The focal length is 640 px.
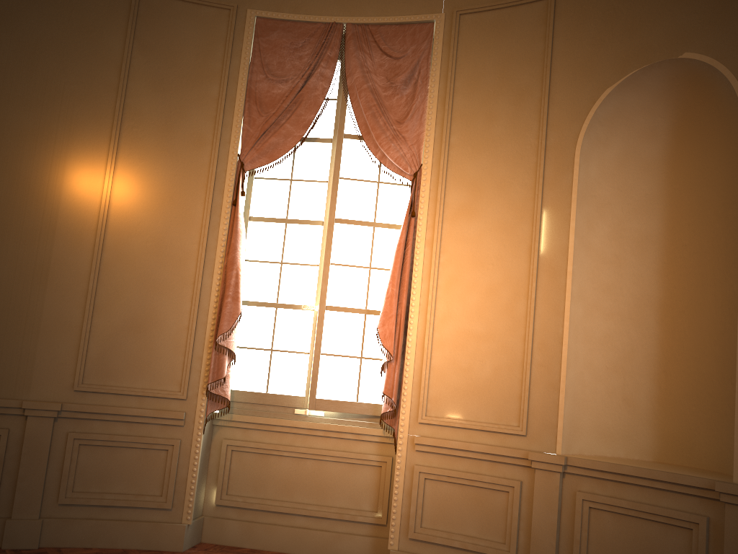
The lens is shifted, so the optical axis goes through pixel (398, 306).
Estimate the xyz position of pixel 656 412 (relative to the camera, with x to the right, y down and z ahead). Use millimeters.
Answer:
(1524, 623, 3769)

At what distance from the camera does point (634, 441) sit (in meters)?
3.79

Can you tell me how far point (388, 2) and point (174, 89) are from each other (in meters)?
1.63

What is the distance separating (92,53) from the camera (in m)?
4.31

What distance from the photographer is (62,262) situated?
415 cm

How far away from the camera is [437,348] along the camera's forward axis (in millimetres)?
4105

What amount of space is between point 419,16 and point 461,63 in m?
0.50

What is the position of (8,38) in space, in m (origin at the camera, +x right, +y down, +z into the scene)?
(-2.50, -1.72, 4.10)

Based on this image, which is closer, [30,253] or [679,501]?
[679,501]

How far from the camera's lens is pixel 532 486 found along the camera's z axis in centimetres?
370

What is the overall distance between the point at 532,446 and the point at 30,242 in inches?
133

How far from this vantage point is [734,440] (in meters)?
3.04

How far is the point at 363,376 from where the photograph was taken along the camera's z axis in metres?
4.40

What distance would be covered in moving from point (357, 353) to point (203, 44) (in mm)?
2442

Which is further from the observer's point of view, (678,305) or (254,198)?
(254,198)

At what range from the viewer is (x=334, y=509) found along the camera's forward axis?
14.2 feet

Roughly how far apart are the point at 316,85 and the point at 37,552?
138 inches

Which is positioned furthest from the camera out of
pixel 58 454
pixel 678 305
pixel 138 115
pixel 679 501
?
pixel 138 115

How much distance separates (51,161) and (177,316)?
1281 millimetres

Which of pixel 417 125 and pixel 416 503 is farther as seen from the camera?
pixel 417 125

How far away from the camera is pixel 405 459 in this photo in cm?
407

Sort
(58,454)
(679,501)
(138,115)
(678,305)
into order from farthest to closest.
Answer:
1. (138,115)
2. (58,454)
3. (678,305)
4. (679,501)

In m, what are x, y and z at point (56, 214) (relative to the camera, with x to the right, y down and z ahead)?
(-2.22, -0.60, 4.16)
